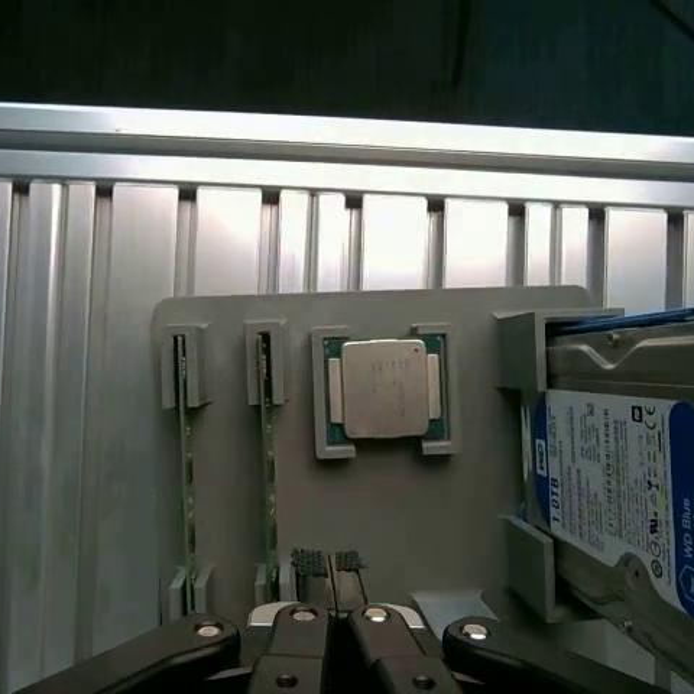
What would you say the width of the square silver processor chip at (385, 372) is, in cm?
3.7
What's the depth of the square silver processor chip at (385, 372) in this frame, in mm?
249
